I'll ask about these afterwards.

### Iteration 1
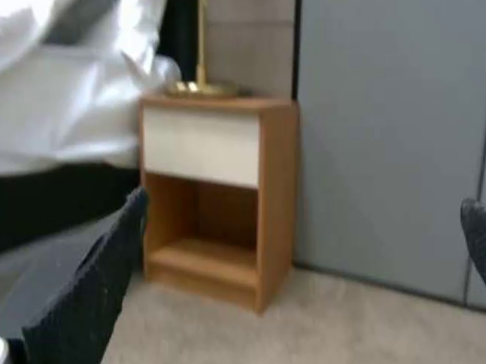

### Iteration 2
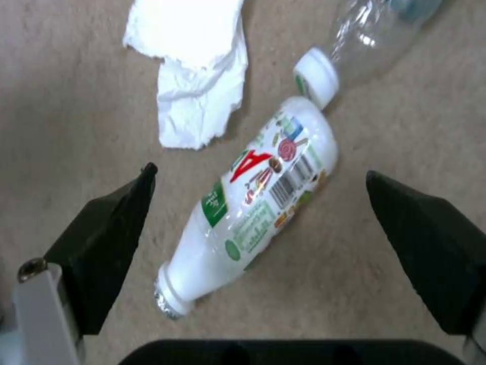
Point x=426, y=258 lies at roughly 8.4 centimetres from the camera.
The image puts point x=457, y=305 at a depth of 7.3 centimetres.
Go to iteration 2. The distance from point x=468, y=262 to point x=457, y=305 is 1.1 centimetres.
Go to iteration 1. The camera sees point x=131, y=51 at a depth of 106.4 centimetres.
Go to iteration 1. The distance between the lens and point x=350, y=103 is 108.2 centimetres.
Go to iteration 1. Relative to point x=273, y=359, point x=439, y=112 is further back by 17.7 centimetres.
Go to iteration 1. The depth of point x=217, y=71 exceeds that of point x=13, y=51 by 48.7 centimetres.
